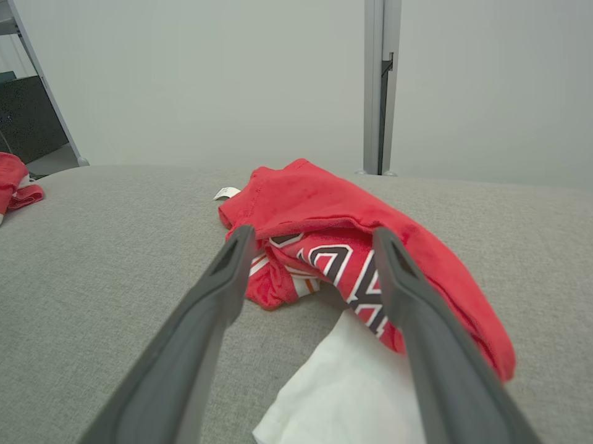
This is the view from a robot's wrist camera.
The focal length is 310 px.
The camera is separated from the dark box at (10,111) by 1.748m.
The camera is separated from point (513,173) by 0.621m.
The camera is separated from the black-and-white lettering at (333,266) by 0.159m.
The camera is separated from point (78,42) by 0.831m.
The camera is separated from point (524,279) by 0.228m.
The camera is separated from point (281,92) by 0.707m.
